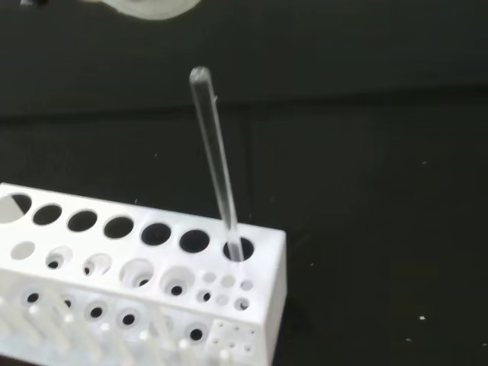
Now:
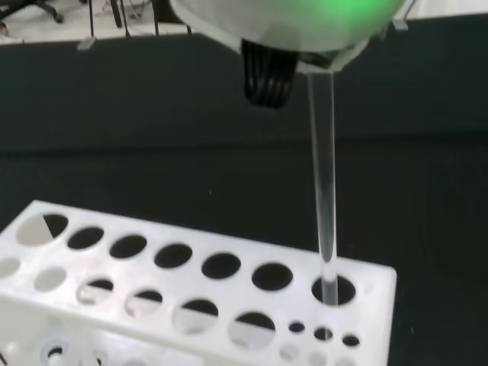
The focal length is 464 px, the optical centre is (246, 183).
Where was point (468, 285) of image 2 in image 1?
[358, 231]
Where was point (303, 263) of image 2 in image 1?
[218, 229]
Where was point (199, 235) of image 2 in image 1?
[139, 209]
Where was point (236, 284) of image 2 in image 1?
[167, 248]
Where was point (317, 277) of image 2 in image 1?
[225, 241]
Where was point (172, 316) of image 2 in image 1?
[119, 275]
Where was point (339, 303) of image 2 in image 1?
[243, 259]
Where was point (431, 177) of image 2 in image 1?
[342, 138]
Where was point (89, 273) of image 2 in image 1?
[53, 244]
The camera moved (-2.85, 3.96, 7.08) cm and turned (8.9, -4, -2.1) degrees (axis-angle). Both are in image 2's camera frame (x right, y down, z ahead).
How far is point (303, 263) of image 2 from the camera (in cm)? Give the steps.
In image 1: (218, 229)
Lens distortion: small
Without the rotation = (218, 229) rotated by (-8.9, 4, 2.1) degrees = (247, 303)
Parallax in x = 247 − 303 = -56 px
Pixels from centre = 247 − 246 = 1 px
Depth = (focal length × move right − pixels from centre × move ahead) / parallax = (464 × (-2.85) − 1 × 7.08) / (-56) = (-1322.4 − 7.08) / (-56) = -1329.48 / (-56) = 23.7 cm
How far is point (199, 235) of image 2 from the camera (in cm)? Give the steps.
In image 1: (139, 209)
Lens distortion: small
Without the rotation = (139, 209) rotated by (-8.9, 4, 2.1) degrees = (169, 278)
Parallax in y = 278 − 235 = 43 px
Pixels from centre = 278 − 183 = 95 px
Depth = (focal length × move down − pixels from centre × move ahead) / parallax = (464 × 3.96 − 95 × 7.08) / 43 = (1837.44 − 672.6) / 43 = 1164.84 / 43 = 27.1 cm
